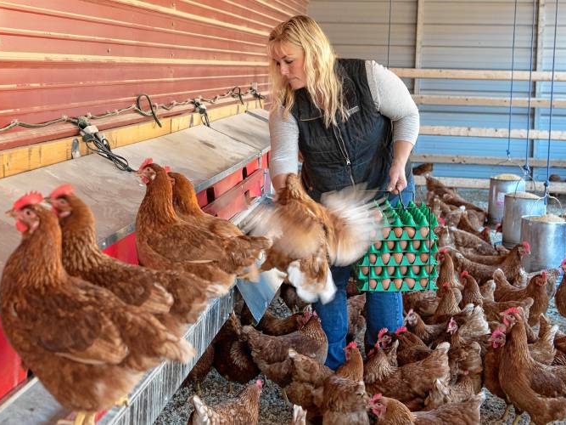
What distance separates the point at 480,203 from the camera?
41.1 feet

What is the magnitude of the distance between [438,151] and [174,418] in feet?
37.5

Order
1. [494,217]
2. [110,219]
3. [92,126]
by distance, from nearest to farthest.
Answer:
1. [110,219]
2. [92,126]
3. [494,217]

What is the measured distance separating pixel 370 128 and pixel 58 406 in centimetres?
234

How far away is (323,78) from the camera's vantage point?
352 cm

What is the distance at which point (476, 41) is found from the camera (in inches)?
562

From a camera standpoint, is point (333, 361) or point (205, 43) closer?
point (333, 361)

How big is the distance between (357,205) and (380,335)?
4.00 ft

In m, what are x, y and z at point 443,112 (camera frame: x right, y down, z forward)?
(3.42, -2.12, 14.50)

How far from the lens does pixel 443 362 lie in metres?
4.23

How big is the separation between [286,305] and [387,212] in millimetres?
3072

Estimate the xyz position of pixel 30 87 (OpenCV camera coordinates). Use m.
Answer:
(-1.13, -0.56, 3.06)

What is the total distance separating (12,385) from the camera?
2.27m

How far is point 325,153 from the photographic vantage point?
384 centimetres

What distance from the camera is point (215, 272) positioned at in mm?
2704

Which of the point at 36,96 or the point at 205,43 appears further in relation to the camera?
the point at 205,43

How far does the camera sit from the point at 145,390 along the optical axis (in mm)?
2440

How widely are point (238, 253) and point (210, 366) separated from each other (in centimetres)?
214

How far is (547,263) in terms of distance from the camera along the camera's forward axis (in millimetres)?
7150

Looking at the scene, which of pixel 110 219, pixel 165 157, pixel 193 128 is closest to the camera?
pixel 110 219

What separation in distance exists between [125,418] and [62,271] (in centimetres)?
71

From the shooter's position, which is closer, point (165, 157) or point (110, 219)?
point (110, 219)

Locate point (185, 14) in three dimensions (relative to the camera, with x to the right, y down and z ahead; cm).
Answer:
(-78, -157, 543)
